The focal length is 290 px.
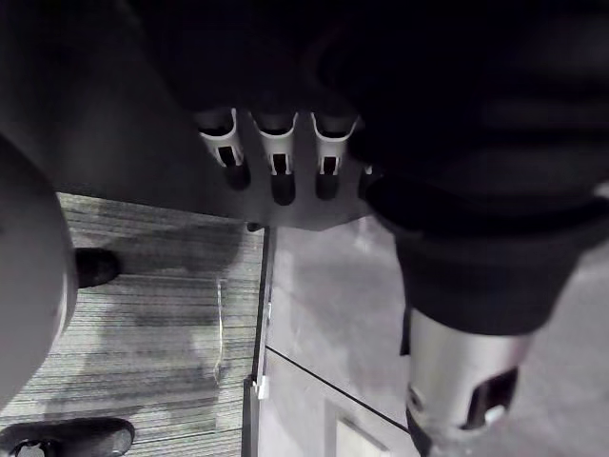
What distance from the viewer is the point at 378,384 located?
11.80 inches

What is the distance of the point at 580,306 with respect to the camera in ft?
0.518

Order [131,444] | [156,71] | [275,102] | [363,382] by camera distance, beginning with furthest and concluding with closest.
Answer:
1. [131,444]
2. [363,382]
3. [156,71]
4. [275,102]

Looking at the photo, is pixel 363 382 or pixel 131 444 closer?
pixel 363 382

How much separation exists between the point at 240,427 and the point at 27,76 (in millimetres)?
677

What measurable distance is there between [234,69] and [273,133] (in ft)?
0.196

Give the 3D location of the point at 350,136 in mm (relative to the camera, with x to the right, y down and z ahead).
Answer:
(14, -36, 104)

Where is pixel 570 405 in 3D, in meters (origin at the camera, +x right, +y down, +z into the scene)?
(0.143, 0.092, 0.158)

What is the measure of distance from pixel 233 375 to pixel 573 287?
2.023 feet

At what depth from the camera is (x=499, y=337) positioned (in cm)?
6.0

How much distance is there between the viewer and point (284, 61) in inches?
2.39

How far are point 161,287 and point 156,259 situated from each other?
0.181ft

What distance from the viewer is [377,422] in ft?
0.973

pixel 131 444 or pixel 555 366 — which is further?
pixel 131 444

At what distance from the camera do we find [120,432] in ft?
1.712

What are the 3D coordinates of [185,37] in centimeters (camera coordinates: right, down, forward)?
(-3.5, -5.6, 8.1)

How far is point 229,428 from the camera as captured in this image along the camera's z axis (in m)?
0.608

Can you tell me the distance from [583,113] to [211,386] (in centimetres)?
69.1

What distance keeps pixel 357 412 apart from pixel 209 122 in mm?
334

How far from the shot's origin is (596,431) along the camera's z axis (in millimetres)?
146

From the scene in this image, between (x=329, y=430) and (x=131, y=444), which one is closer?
(x=329, y=430)

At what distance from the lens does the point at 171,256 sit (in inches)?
22.95

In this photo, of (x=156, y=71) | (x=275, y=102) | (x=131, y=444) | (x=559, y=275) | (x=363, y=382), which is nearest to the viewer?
(x=559, y=275)
